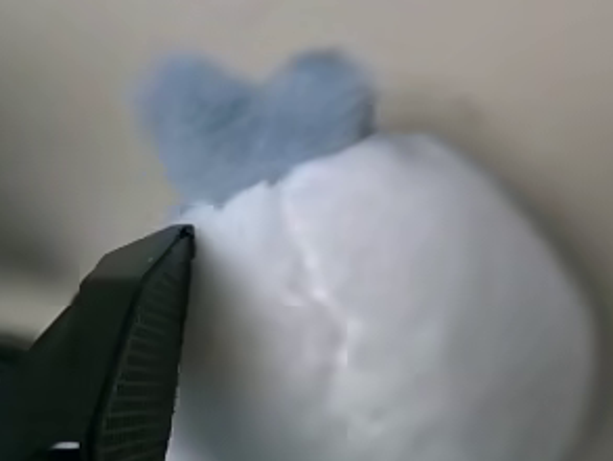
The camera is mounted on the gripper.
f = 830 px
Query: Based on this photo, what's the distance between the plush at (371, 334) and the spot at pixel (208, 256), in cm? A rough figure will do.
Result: 3 cm
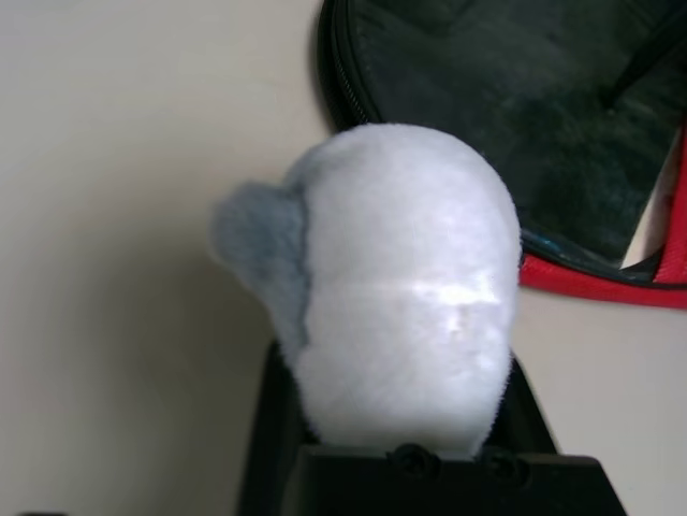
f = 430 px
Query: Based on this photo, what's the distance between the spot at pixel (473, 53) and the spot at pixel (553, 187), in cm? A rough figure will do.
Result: 7 cm
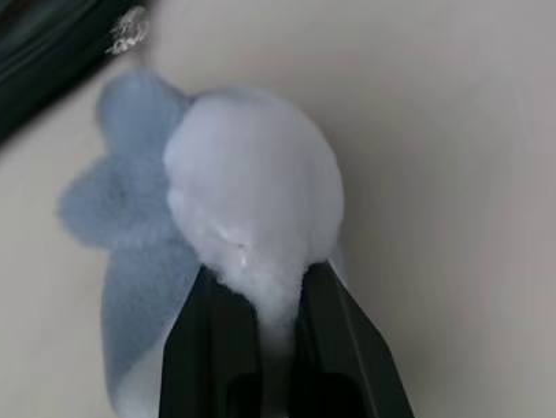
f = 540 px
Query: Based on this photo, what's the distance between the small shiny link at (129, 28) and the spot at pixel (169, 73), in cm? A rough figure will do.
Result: 2 cm
